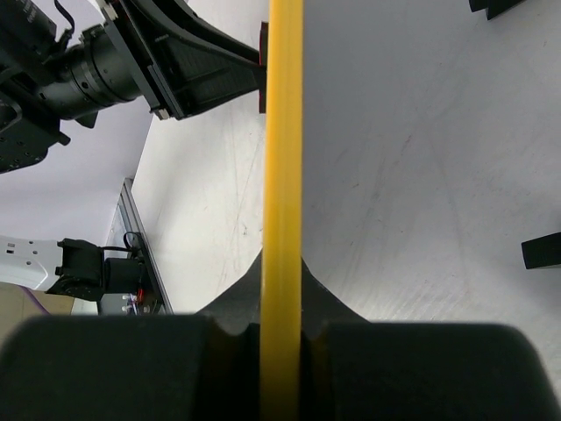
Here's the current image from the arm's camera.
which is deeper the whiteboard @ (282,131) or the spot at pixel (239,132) The spot at pixel (239,132)
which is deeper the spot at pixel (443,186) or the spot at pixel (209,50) The spot at pixel (209,50)
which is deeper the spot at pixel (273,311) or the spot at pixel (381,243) The spot at pixel (381,243)
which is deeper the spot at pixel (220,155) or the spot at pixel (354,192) The spot at pixel (220,155)
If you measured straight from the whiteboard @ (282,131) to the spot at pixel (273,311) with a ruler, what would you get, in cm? Roughly 3.6 cm
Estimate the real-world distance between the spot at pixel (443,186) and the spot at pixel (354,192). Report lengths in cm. Roughly 7.2 cm
